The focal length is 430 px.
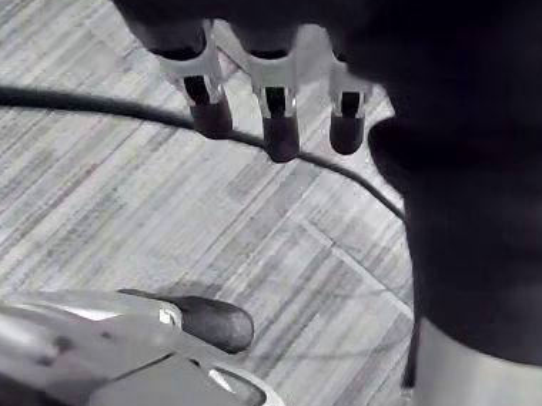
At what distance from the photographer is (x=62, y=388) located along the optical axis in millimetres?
213

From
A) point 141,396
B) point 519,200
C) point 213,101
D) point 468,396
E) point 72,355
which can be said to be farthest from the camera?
point 72,355

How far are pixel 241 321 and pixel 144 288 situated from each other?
13.3 centimetres

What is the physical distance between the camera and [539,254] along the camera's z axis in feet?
0.187

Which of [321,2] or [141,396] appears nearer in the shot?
[321,2]

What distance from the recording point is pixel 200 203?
0.604 meters

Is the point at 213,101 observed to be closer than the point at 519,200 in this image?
No

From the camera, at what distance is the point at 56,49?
0.613 meters

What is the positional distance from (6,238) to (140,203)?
162 mm

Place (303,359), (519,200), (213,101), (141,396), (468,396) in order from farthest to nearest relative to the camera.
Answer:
(303,359) → (141,396) → (213,101) → (468,396) → (519,200)

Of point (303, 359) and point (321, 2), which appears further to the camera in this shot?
point (303, 359)

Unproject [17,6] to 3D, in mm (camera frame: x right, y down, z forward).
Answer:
(-327, -258, 616)

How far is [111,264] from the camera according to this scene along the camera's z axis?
593mm

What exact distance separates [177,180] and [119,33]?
0.215m

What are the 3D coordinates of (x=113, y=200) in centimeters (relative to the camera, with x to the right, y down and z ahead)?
(-20.3, -0.4, 60.2)

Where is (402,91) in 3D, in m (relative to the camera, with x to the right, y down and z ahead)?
(0.019, -0.016, 0.061)

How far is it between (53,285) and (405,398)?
1.603 ft

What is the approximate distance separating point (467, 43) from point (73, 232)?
0.614 metres

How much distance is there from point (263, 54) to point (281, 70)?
10mm

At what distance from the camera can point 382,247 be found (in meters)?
0.602

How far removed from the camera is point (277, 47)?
13.1cm

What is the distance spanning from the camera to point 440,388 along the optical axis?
0.079 m

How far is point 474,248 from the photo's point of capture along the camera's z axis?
0.206 ft
